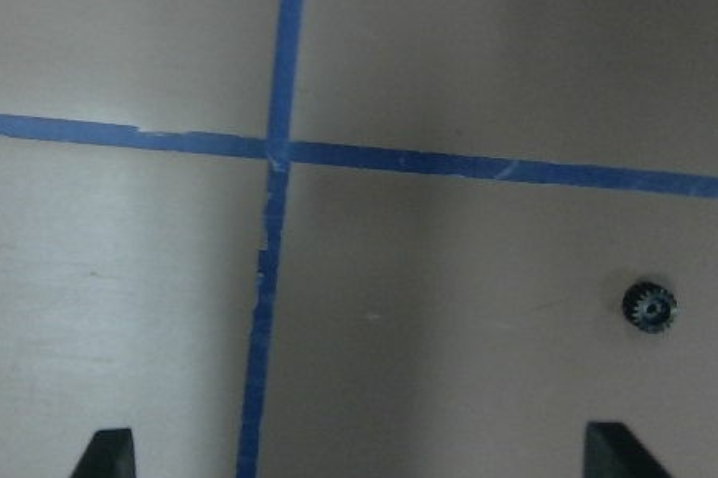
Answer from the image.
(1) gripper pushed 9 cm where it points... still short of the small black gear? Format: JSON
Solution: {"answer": true}
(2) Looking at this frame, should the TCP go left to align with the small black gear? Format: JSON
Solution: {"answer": false}
